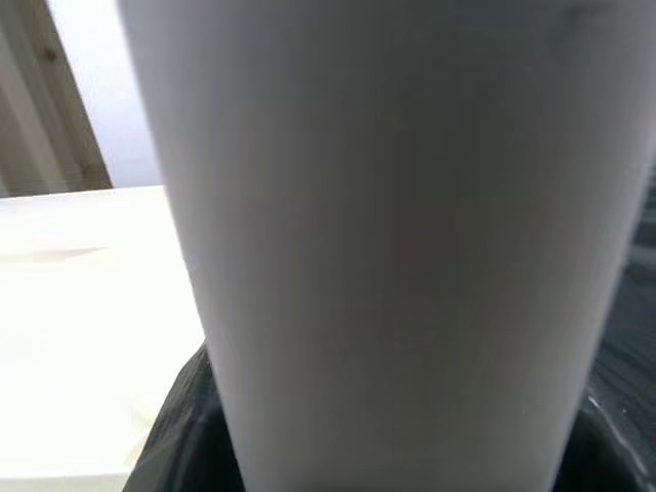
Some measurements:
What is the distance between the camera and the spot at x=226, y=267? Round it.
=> I'd say 5 cm.
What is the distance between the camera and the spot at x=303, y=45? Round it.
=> I'd say 4 cm.
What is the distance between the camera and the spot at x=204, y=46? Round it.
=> I'd say 4 cm.
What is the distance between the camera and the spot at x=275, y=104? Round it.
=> I'd say 4 cm.
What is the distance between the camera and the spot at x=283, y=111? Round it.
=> I'd say 4 cm.
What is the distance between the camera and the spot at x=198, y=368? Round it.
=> I'd say 7 cm.
